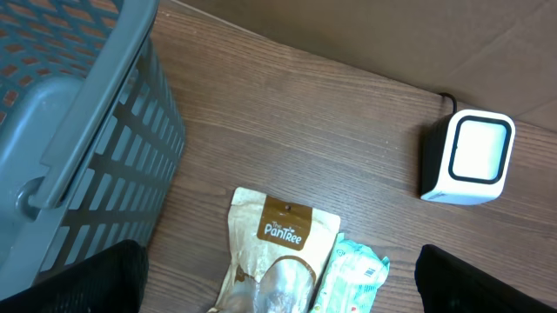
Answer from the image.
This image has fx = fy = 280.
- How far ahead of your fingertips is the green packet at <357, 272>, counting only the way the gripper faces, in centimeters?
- Around 19.8 cm to go.
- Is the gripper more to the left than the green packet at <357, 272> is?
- Yep
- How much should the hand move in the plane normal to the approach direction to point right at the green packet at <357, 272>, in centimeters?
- It's 10.3 cm right and 23.0 cm down.
